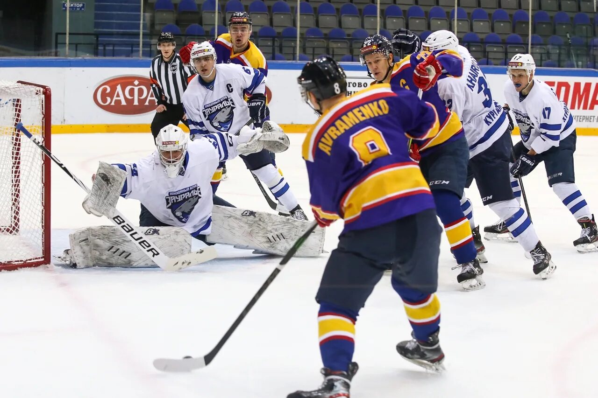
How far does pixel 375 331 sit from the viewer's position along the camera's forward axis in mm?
5766

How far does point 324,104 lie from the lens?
428 centimetres

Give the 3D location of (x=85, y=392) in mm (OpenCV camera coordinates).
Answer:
(-631, 574, 4535)

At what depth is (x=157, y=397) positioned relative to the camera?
449 centimetres

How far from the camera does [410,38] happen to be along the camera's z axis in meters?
7.61

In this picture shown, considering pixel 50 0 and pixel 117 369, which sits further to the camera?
pixel 50 0

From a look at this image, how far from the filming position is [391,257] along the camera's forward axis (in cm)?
430

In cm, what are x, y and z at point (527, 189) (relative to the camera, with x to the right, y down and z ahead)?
(180, -8, 1212)

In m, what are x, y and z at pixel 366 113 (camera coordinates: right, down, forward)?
(0.18, -0.23, 4.17)

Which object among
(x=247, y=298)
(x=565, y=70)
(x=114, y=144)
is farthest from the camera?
(x=565, y=70)

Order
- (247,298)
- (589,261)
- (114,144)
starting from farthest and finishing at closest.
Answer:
(114,144)
(589,261)
(247,298)

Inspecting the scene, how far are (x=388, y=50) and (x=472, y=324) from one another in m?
1.33

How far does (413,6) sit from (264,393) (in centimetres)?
1562

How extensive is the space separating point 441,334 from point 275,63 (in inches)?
466

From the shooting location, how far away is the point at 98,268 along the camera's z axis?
7.37m

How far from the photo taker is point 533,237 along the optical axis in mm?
7191

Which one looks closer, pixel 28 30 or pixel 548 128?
pixel 548 128

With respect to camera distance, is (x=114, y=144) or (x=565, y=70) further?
(x=565, y=70)

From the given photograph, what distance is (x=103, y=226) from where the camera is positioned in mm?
7355

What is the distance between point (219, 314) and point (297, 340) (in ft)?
2.13

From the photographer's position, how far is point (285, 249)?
312 inches

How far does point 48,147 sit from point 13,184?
0.48m

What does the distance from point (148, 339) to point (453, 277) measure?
2.30 meters
